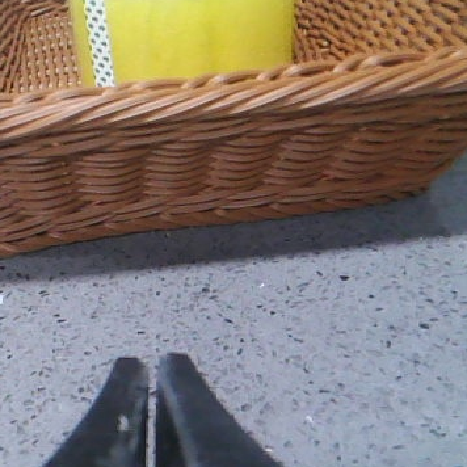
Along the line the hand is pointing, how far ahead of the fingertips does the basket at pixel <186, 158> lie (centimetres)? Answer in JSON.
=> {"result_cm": 9.8}
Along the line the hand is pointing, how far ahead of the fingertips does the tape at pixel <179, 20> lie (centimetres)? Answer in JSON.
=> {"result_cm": 19.2}
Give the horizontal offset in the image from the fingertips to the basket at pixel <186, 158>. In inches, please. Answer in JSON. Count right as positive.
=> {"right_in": 0.6}
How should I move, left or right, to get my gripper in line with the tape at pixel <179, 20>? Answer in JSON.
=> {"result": "right"}
